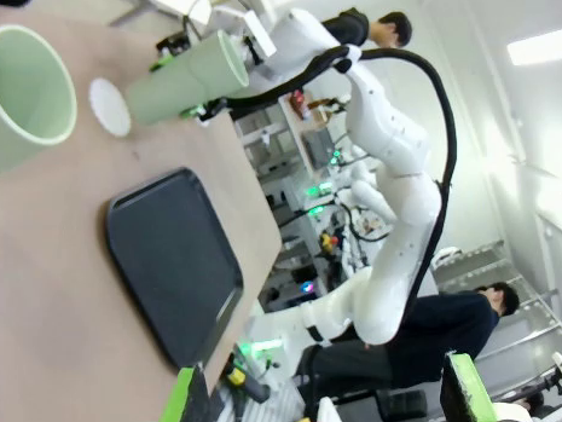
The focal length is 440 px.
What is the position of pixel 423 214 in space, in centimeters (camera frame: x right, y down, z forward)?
(30.4, 0.7, 90.1)

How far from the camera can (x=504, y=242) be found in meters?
5.20

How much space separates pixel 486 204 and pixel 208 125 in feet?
16.38

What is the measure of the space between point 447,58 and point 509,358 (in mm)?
3627

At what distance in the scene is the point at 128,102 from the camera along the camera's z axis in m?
0.65

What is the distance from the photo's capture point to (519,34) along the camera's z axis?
3229mm

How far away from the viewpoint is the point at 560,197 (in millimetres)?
3519

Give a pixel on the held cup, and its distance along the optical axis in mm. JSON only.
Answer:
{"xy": [187, 76], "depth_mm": 581}

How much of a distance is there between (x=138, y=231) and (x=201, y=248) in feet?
0.56

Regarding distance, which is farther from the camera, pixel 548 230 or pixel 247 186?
pixel 548 230

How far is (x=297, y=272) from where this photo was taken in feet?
9.25

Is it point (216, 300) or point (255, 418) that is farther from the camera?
point (255, 418)

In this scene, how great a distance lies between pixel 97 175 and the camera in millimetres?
561

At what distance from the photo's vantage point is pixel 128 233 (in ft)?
1.84

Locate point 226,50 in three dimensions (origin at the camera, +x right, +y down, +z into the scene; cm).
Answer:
(-7.4, -21.7, 56.3)

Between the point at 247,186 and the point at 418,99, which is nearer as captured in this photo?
the point at 247,186

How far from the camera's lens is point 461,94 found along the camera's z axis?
500.3 cm

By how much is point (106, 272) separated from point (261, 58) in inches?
16.10
